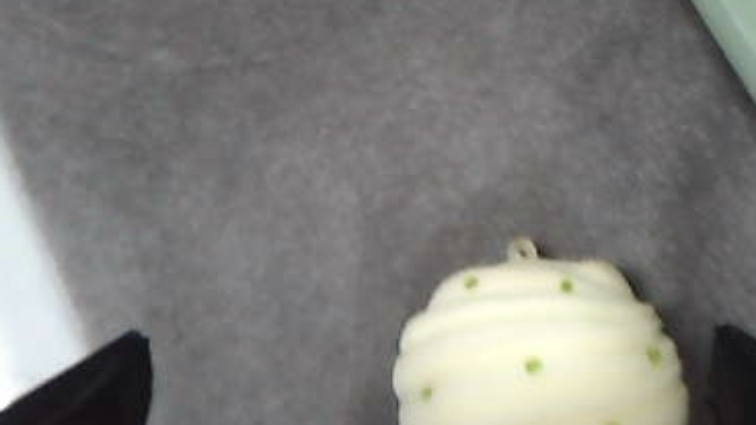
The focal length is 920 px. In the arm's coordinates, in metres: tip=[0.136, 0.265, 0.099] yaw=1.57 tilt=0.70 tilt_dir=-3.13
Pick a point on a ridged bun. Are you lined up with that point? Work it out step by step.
Ridged bun: pixel (543, 393)
Spot straight below the gripper: (435, 388)
Offset right in the picture ≈ 0.019 m
Offset up in the picture ≈ 0.000 m
Picture right, in the arm's axes = (cos(yaw), sin(yaw)) = (cos(1.57), sin(1.57)) = (0.001, 1.000)
Picture up, in the arm's axes = (-sin(yaw), cos(yaw)) = (-1.000, 0.001)
Move = offset right × picture right + offset up × picture up = 0.019 × (0.001, 1.000) + 0.000 × (-1.000, 0.001) = (0.000, 0.019) m
New position = tip + move = (0.136, 0.265) + (0.000, 0.019) = (0.136, 0.284) m
Distance to move = √(0.000² + 0.019²) = 0.019 m
Lined up (within 0.02 m)? 0.019 < 0.02, so yes
